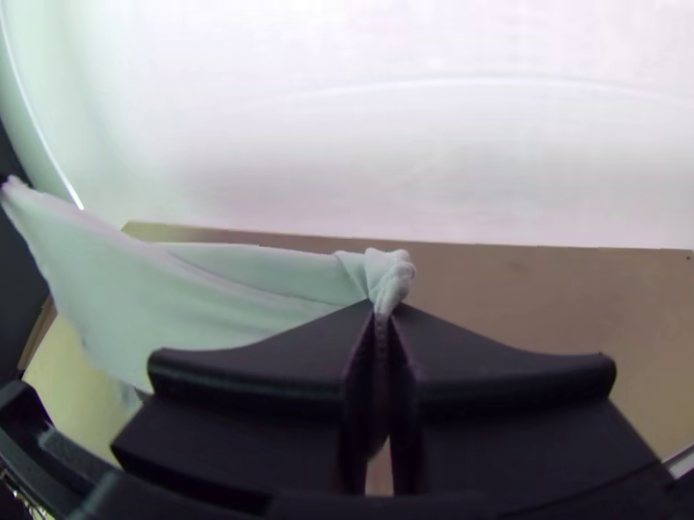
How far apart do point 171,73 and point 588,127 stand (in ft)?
1.962

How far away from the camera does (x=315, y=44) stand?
12.92 inches

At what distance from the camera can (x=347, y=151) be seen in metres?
0.428

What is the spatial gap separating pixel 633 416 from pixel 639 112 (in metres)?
0.345

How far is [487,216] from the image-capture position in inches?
16.87

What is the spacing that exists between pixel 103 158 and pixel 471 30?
0.821 m

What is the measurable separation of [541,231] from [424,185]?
184mm

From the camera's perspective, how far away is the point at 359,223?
51.3 centimetres

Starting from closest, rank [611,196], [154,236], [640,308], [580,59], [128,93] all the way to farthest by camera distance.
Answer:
[580,59] → [640,308] → [611,196] → [128,93] → [154,236]

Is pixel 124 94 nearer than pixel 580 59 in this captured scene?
No

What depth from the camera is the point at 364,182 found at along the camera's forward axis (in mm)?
456

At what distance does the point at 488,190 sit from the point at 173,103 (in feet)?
1.676

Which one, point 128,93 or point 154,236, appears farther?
point 154,236

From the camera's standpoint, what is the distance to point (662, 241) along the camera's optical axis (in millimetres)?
340

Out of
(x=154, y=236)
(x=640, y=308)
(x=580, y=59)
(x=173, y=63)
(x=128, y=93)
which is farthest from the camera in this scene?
(x=154, y=236)

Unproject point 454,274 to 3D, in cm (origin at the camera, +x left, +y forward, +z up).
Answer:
(-13.6, 40.7, -2.1)

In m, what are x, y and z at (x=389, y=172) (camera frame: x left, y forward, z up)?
(-0.057, 0.431, 0.117)

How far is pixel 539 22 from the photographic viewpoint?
0.748ft

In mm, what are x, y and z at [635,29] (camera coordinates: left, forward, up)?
(-301, 179, 235)

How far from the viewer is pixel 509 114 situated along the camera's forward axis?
31.8 cm

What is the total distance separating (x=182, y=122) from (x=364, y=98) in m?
0.325

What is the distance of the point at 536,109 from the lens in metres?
0.301
